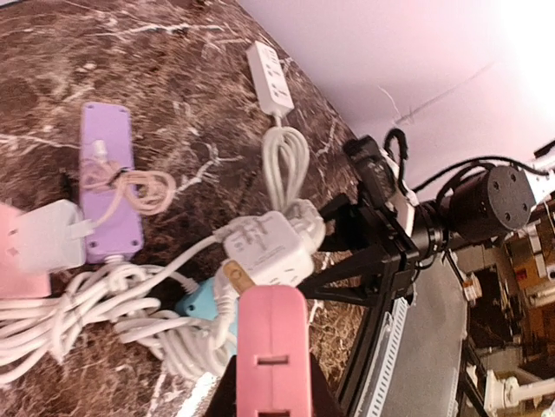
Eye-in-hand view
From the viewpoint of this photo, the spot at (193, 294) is 255 millimeters away.
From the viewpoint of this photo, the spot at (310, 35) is 641 millimeters away.
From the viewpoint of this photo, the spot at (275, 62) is 508 millimeters away.
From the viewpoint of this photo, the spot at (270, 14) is 645 millimeters away.
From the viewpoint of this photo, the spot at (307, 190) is 471 millimeters away.
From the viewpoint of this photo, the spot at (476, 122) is 585 millimeters away.
